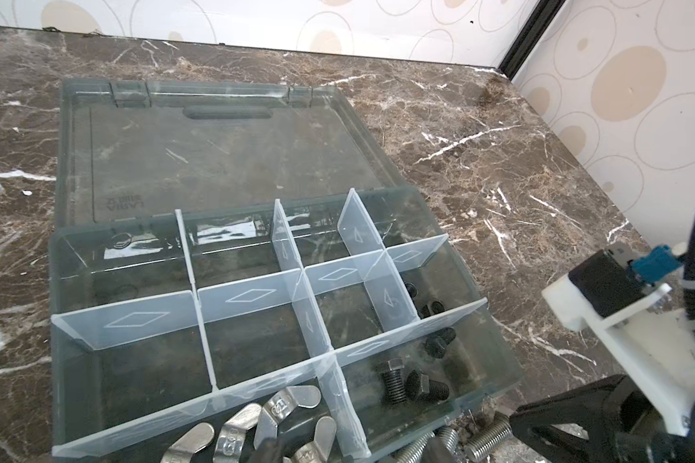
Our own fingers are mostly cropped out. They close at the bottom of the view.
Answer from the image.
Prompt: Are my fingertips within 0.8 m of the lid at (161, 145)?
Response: Yep

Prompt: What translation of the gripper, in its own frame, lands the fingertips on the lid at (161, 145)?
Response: Left: 0.188 m; up: 0.054 m; forward: 0.284 m

